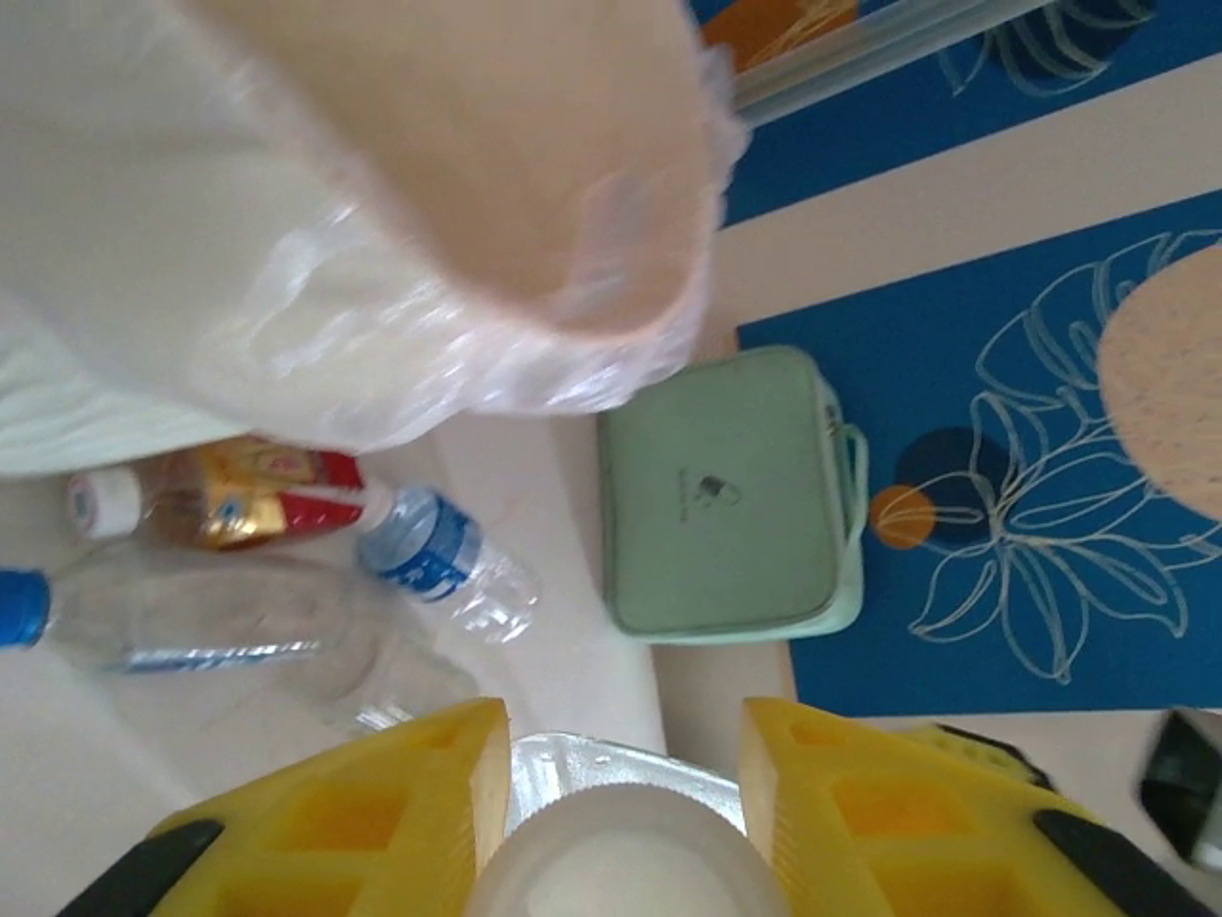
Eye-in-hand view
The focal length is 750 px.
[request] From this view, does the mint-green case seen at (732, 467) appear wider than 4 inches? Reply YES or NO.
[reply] YES
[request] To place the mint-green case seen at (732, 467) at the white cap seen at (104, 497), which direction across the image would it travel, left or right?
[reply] Left
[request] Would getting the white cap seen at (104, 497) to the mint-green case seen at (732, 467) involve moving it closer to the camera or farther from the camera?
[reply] Farther
